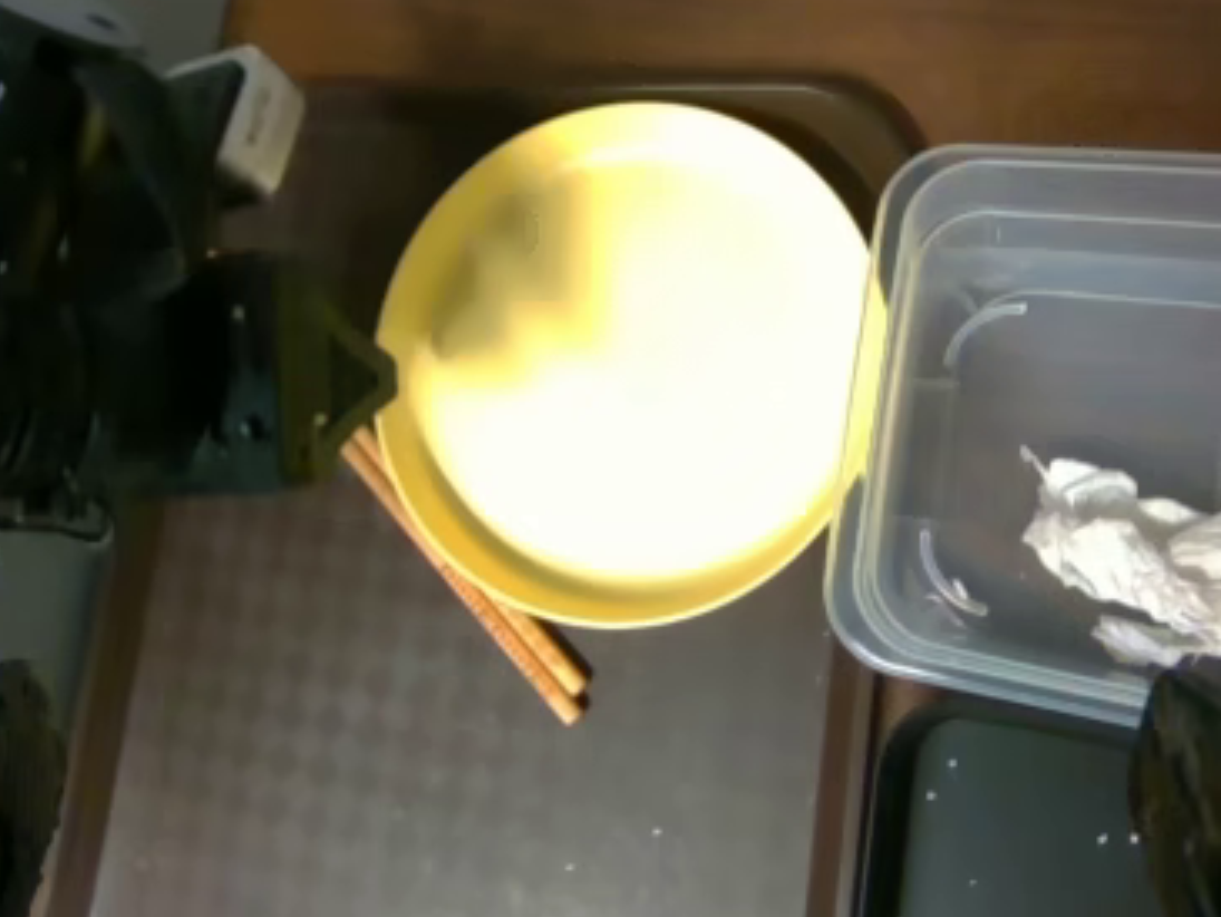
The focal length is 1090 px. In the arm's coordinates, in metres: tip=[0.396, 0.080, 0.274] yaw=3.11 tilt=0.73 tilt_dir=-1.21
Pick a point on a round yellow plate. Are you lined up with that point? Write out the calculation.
Round yellow plate: at (617, 332)
Spot straight below the gripper: (859, 662)
Error right in the picture: about -0.082 m
Error up in the picture: about 0.115 m
Picture right, in the arm's axes = (cos(yaw), sin(yaw)) = (cos(3.11), sin(3.11)) = (-1.000, 0.032)
Picture up, in the arm's axes = (-sin(yaw), cos(yaw)) = (-0.032, -1.000)
Move = error right * picture right + error up * picture up = -0.082 * (-1.000, 0.032) + 0.115 * (-0.032, -1.000) = (0.078, -0.118) m
New position = tip + move = (0.396, 0.080) + (0.078, -0.118) = (0.474, -0.038) m
Length of the move = sqrt(0.078^2 + (-0.118)^2) = 0.141 m
Lined up (within 0.02 m)? 0.141 >= 0.02, so no
